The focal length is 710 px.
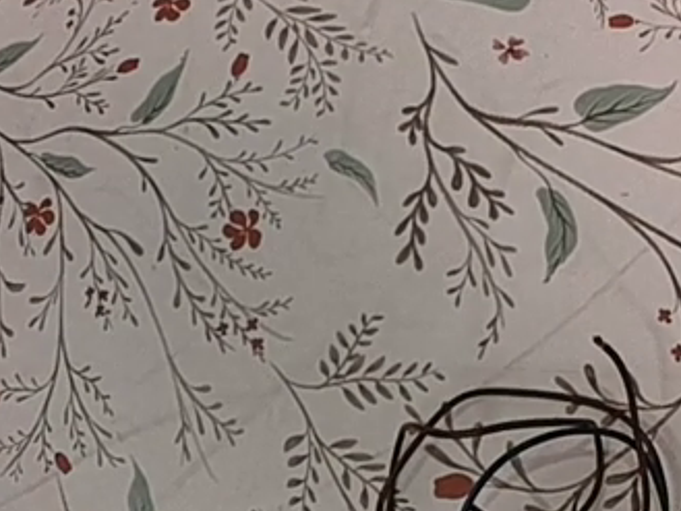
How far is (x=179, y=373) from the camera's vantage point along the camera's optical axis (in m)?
0.216

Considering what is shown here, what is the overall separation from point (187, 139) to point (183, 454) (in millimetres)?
106

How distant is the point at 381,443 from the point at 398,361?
0.024 meters

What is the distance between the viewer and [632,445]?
156mm

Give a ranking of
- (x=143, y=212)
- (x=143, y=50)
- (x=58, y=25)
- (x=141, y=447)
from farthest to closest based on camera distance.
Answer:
(x=58, y=25) > (x=143, y=50) > (x=143, y=212) > (x=141, y=447)

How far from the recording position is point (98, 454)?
21.6 cm

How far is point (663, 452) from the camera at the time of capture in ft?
0.552

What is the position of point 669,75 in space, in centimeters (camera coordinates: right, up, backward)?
(10.0, 5.7, -19.7)

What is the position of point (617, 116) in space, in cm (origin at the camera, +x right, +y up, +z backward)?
(8.2, 4.3, -19.8)

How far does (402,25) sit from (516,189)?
7.1cm

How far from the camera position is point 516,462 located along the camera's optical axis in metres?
0.179

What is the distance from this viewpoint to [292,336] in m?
0.208

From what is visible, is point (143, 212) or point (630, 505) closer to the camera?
point (630, 505)

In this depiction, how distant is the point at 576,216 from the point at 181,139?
13.4 centimetres

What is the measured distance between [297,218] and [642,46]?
0.122 m

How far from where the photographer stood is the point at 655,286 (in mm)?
181

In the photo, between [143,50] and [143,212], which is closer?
[143,212]

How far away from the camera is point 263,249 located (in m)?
0.219

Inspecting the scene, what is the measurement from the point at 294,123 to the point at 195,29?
63 millimetres

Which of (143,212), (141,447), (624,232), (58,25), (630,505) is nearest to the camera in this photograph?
(630,505)

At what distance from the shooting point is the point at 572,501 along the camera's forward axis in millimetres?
172

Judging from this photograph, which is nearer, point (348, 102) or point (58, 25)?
point (348, 102)

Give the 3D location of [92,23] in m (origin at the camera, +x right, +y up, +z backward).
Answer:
(-0.103, 0.098, -0.273)
